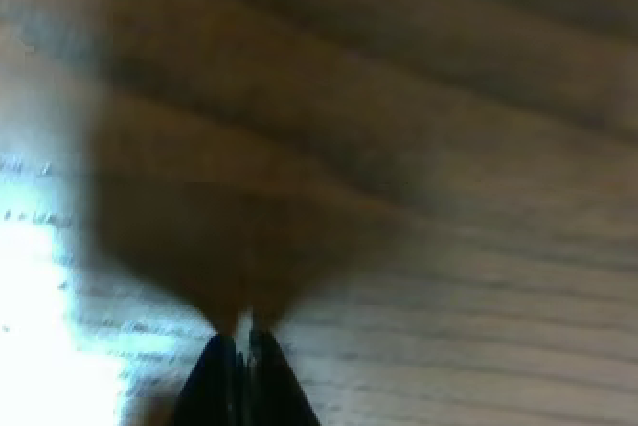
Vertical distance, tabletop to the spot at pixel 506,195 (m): 0.000
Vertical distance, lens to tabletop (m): 0.094
